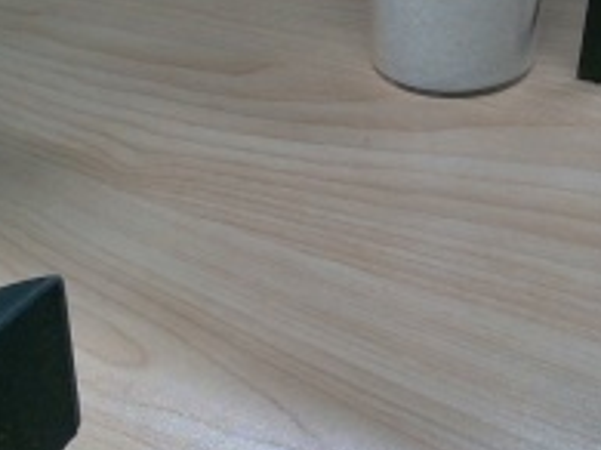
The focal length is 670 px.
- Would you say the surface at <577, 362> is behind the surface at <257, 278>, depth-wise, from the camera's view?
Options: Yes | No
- No
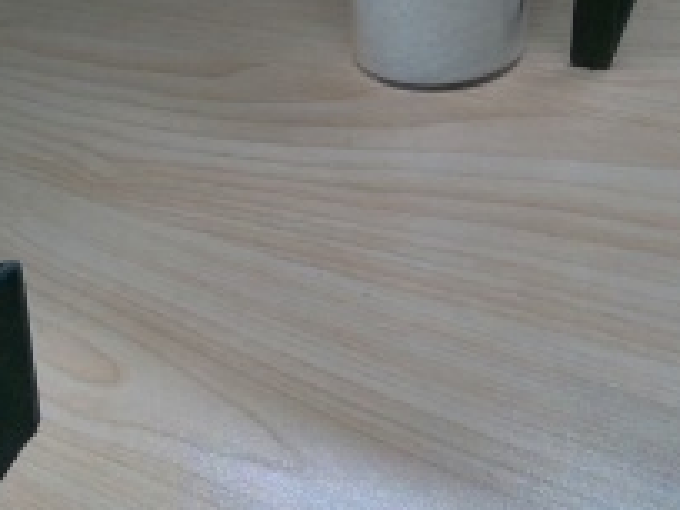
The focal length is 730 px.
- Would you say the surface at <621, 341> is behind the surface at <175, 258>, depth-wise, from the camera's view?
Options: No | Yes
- No
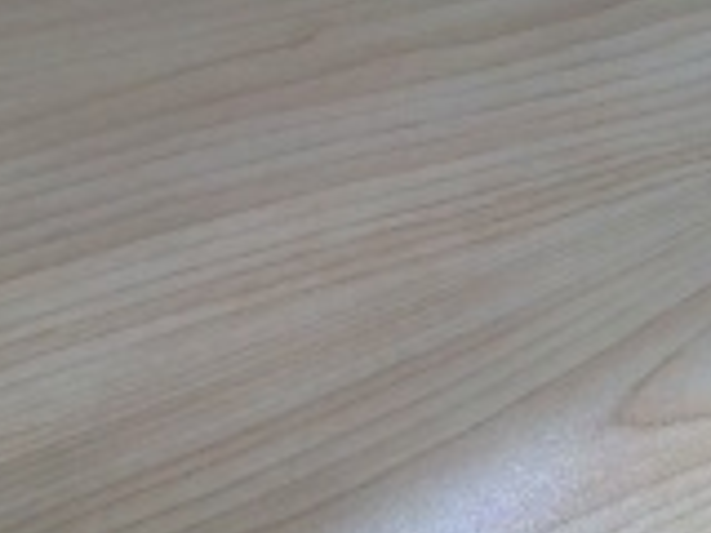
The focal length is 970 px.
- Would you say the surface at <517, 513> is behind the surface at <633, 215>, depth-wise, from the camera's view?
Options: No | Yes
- No
